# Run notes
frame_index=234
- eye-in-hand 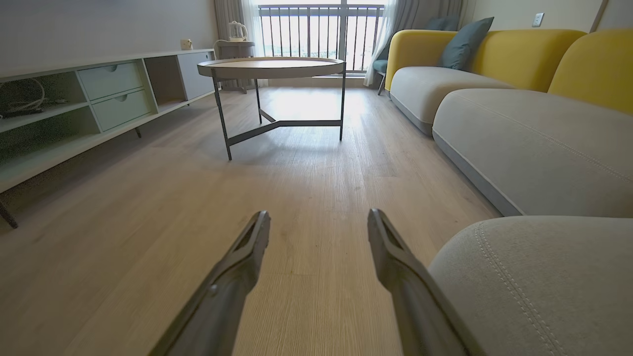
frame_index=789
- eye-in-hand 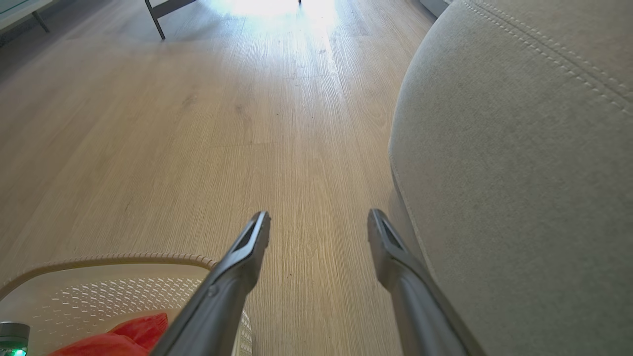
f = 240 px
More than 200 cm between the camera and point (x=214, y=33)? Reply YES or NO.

NO

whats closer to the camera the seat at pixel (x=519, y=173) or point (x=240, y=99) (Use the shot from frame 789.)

seat at pixel (x=519, y=173)

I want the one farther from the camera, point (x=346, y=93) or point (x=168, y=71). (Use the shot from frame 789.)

point (x=168, y=71)

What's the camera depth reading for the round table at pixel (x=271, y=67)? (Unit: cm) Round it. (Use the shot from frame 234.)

109

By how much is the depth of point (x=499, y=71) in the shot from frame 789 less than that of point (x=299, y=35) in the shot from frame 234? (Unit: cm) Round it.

296

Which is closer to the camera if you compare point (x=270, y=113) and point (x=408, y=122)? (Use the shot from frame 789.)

point (x=408, y=122)

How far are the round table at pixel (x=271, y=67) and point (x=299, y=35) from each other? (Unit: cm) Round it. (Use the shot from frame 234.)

243

